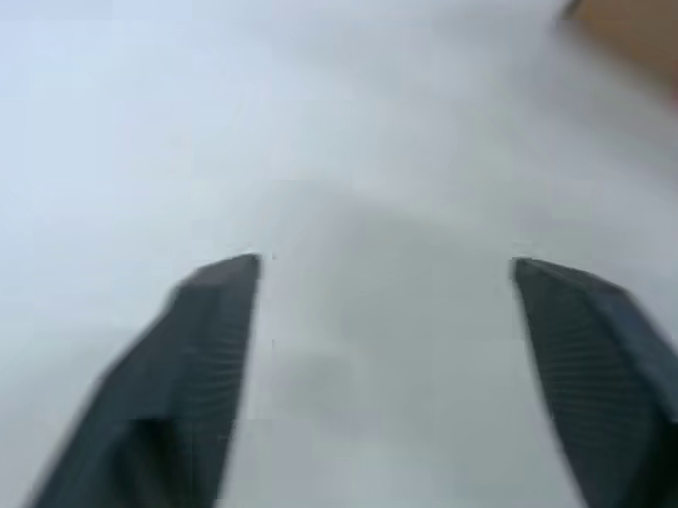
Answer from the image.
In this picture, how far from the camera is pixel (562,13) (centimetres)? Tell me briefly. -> Seen from the camera, pixel (562,13) lies at a depth of 20.5 centimetres.
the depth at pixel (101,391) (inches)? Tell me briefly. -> From the lens, pixel (101,391) is about 2.5 inches away.
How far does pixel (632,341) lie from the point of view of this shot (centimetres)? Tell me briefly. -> From the lens, pixel (632,341) is about 6.4 centimetres away.
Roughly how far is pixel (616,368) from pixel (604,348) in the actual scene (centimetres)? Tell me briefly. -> Going straight from pixel (616,368) to pixel (604,348) covers 0.3 centimetres.
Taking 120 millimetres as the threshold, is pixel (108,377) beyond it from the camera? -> No.
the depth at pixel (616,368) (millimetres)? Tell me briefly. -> Measured from the camera, pixel (616,368) is 65 millimetres away.
